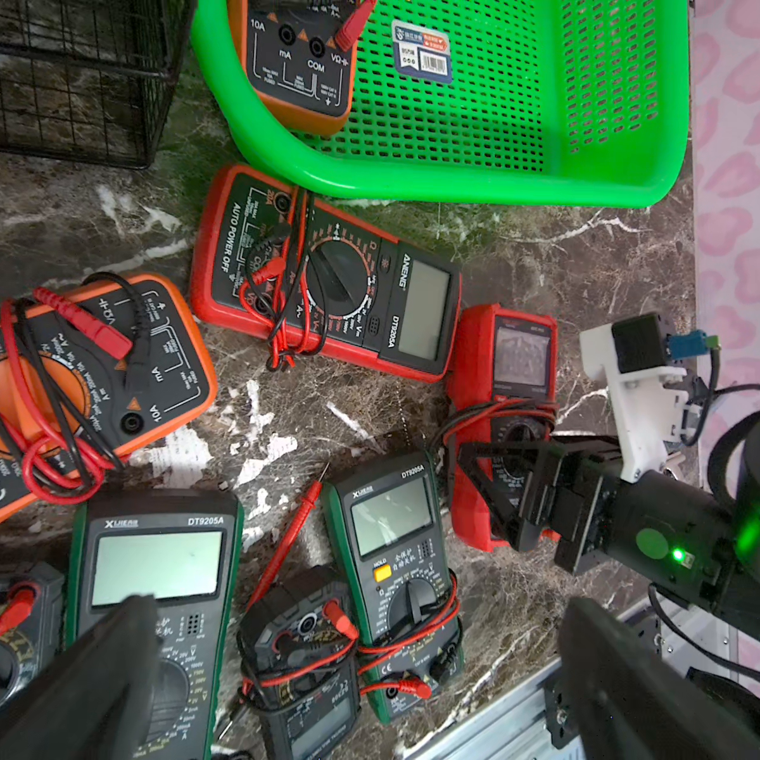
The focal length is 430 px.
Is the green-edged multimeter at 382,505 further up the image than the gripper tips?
Yes.
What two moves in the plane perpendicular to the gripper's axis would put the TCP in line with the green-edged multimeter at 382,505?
Right by 1.7 cm and down by 12.0 cm.
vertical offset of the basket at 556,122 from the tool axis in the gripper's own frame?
Up by 10.9 cm.
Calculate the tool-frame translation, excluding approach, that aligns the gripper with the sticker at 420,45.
Right by 4.8 cm and up by 15.4 cm.
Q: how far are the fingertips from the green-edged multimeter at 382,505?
~20.6 cm.
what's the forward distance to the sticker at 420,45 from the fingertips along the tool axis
~33.3 cm.
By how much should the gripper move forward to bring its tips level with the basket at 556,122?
~38.8 cm.
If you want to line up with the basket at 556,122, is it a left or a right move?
Right.
